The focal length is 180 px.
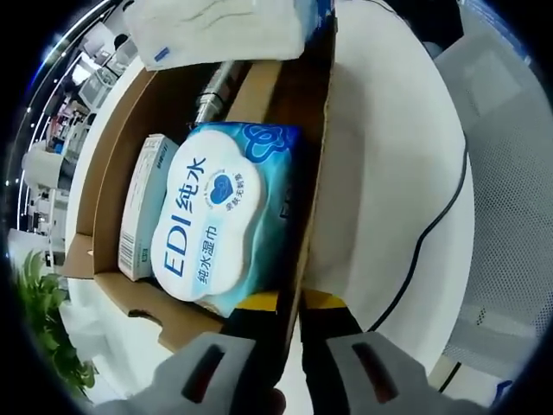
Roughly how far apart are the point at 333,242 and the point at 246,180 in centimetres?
8.4

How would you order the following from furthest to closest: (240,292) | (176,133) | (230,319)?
(176,133), (240,292), (230,319)

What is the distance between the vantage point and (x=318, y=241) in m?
0.14

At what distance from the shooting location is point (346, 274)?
13.2 cm

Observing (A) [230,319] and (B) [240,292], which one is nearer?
(A) [230,319]

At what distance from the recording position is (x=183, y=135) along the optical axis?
6.04 inches

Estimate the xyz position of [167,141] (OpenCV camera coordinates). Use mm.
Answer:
(-92, -53, 111)

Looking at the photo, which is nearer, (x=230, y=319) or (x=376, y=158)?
(x=230, y=319)

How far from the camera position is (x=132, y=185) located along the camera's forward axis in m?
0.10

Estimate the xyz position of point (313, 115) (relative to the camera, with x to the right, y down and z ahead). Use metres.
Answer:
(0.025, -0.090, 0.156)

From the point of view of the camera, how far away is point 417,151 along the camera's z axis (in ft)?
0.44

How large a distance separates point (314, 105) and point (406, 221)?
0.14m

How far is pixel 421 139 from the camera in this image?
0.14m

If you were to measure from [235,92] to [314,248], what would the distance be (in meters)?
0.19

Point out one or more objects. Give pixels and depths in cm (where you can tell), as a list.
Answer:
- grey mesh chair [511, 172]
- slim white carton [143, 207]: 10.3 cm
- potted plant [43, 320]
- metal cylinder [213, 91]: 15.1 cm
- black cable [433, 225]
- light-blue wet wipes pack [212, 221]: 9.1 cm

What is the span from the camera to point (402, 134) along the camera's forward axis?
0.14 m

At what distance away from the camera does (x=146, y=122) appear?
10.8 cm

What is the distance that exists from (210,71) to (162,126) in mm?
97
